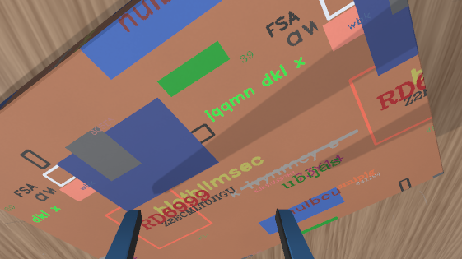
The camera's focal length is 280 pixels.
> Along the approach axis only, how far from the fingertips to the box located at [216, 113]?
0.7cm.
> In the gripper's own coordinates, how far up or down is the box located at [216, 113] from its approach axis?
Up by 4.8cm.
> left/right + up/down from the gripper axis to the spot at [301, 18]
Right by 2.9cm and up by 8.3cm.
